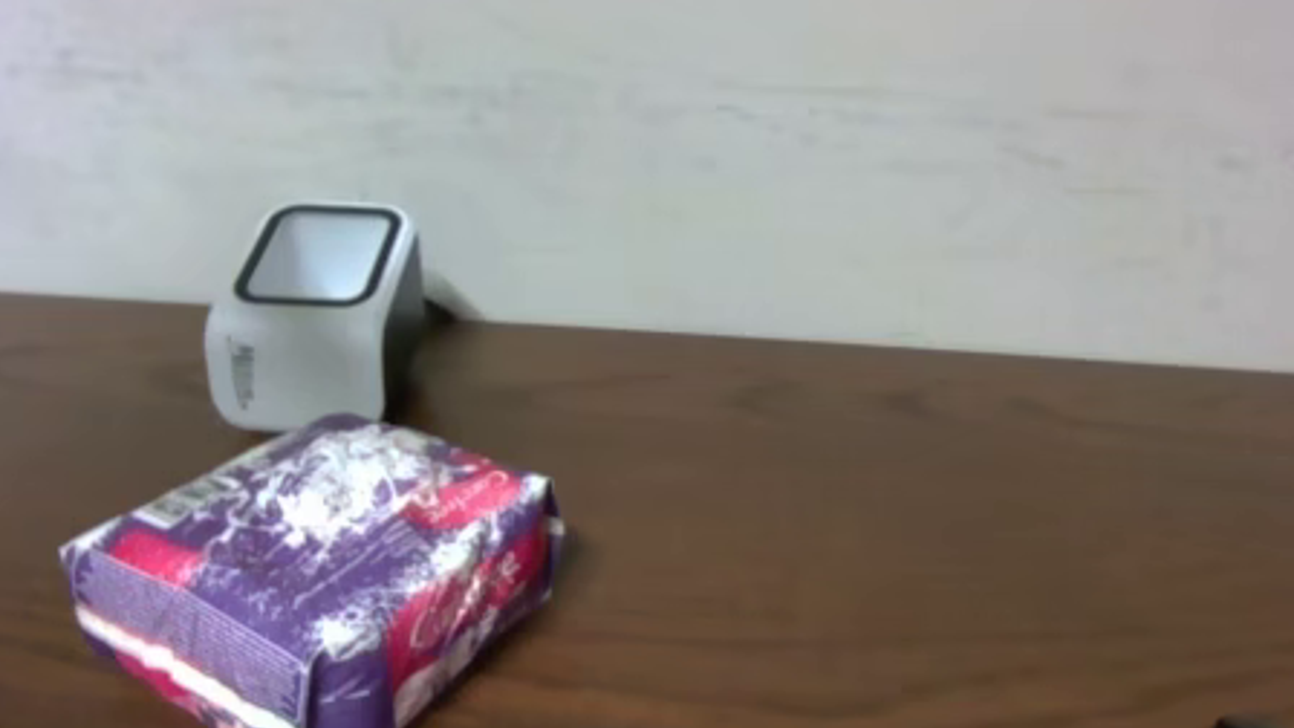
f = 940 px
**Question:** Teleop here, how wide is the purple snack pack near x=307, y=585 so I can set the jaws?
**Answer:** about 4.9 in

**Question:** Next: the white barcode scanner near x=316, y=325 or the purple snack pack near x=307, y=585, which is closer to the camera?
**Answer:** the purple snack pack

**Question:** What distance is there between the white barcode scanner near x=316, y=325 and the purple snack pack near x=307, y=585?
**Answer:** about 8.1 in

